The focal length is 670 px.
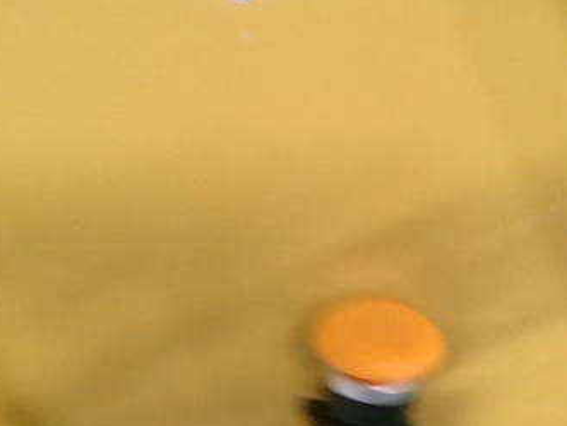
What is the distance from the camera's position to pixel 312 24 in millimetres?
189

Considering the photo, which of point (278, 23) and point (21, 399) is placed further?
point (21, 399)

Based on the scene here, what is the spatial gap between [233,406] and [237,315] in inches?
1.42

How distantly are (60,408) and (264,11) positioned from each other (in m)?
0.14

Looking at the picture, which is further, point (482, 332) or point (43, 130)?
point (482, 332)

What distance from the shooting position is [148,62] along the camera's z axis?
0.19 metres

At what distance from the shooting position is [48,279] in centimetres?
20.8

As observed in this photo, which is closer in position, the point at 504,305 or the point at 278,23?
the point at 278,23

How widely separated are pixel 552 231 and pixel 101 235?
0.14m

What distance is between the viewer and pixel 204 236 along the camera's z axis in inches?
8.10

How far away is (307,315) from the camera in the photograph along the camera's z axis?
0.714 ft

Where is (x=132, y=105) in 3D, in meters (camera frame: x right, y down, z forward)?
(-0.042, -0.030, 0.192)

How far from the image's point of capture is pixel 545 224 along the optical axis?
21.2 cm

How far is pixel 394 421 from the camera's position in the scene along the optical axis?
0.20m

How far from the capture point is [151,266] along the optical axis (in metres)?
0.21

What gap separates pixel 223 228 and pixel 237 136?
0.03 m

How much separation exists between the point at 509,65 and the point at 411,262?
0.220 feet

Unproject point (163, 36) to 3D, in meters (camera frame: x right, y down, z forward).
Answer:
(-0.032, -0.048, 0.187)

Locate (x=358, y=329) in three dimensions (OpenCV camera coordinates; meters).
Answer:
(0.023, 0.036, 0.199)

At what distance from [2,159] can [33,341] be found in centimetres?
6.0

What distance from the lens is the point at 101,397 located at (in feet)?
0.73
